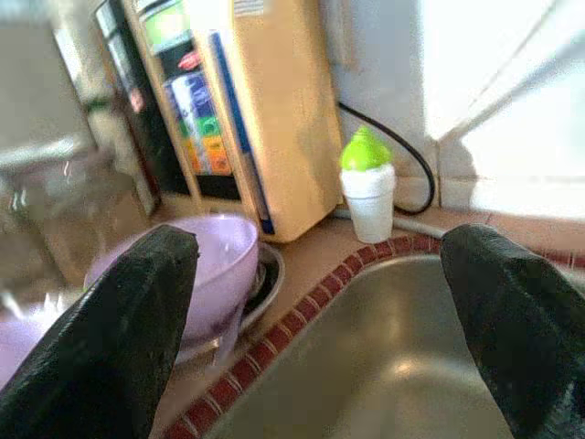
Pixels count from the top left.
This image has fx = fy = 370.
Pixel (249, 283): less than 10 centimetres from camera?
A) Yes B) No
B
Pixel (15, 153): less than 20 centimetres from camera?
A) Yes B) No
B
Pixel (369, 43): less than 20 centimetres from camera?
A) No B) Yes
A
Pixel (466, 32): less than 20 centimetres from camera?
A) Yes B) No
B
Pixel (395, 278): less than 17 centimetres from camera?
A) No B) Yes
A
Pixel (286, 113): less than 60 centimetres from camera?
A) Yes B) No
A
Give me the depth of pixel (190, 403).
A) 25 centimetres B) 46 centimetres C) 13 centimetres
A
